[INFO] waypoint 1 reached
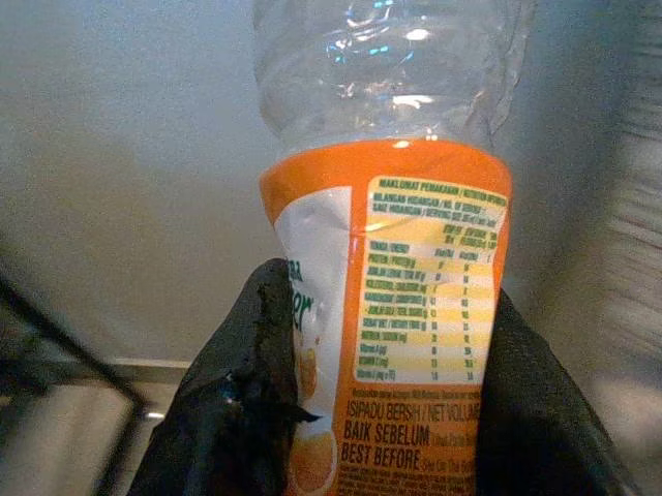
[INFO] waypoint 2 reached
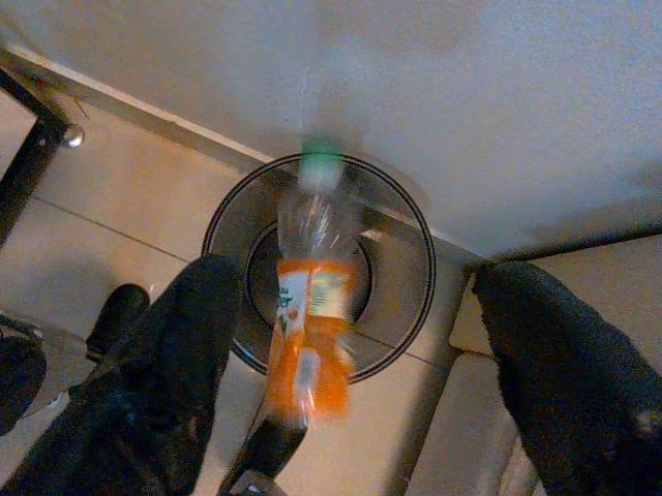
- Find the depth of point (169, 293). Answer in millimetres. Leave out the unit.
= 78
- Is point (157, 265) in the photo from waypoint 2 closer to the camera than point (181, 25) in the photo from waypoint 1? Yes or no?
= No.
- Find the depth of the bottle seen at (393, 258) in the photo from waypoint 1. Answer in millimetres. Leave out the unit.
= 62
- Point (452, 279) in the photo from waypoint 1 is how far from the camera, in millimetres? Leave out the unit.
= 64
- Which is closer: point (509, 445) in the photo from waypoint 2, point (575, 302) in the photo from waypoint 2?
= point (575, 302) in the photo from waypoint 2
